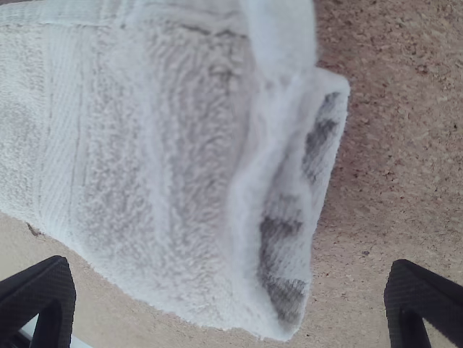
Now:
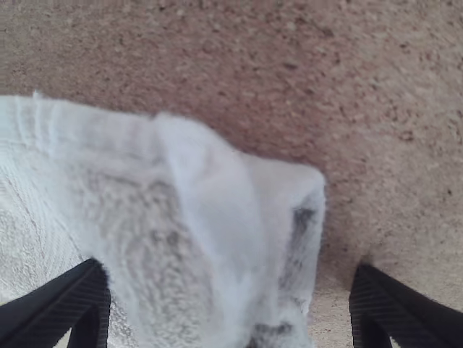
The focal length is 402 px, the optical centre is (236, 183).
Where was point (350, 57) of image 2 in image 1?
[384, 1]
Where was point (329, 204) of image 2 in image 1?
[349, 122]
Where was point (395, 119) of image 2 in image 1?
[414, 53]
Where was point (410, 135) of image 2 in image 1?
[425, 69]
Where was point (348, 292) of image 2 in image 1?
[352, 227]
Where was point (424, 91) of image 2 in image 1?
[438, 34]
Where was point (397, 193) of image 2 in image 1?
[410, 121]
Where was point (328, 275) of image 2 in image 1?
[335, 204]
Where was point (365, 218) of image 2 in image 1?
[378, 142]
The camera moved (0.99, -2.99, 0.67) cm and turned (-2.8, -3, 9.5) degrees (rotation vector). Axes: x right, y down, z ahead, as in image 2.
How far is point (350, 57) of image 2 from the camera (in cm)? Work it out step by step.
Match in image 1: (384, 1)
Lens distortion: too large to triangulate
Estimated depth ≈ 6.9 cm
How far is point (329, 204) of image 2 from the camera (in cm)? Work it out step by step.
Match in image 1: (349, 122)
Lens distortion: too large to triangulate
Estimated depth ≈ 9.0 cm
